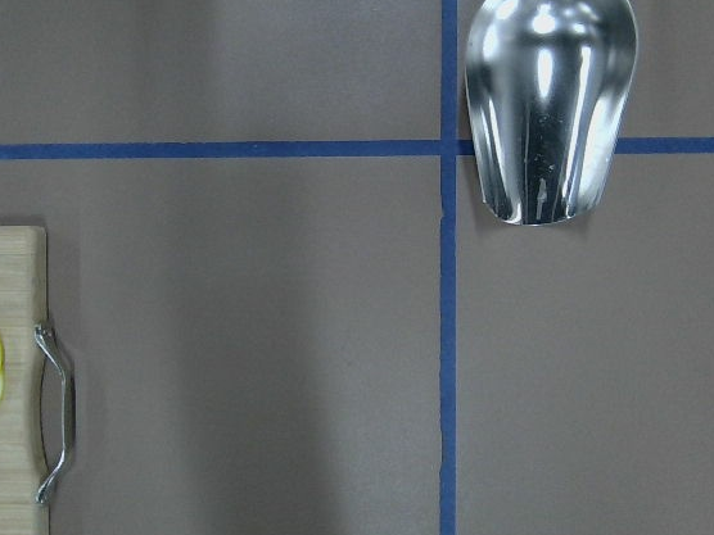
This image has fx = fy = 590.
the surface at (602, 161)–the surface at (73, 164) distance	33 centimetres
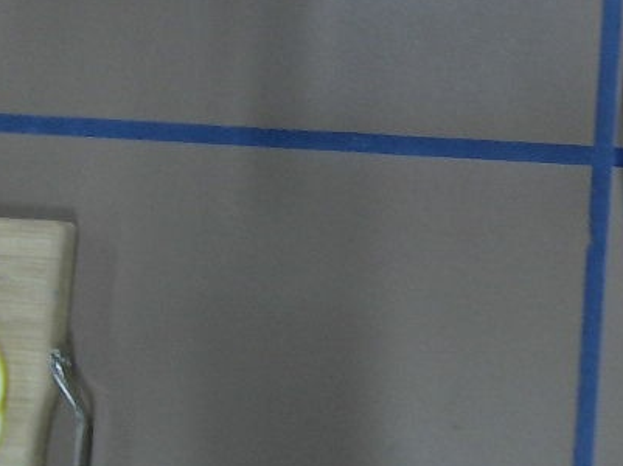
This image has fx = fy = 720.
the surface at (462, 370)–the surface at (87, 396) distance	19 centimetres
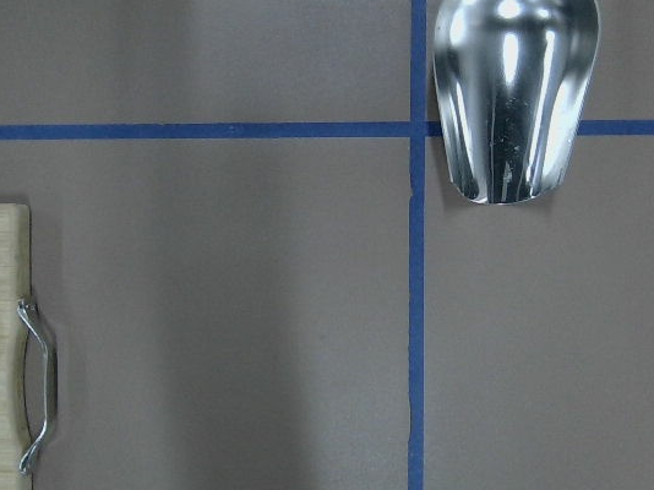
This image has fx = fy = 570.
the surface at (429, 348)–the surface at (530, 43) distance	20 centimetres
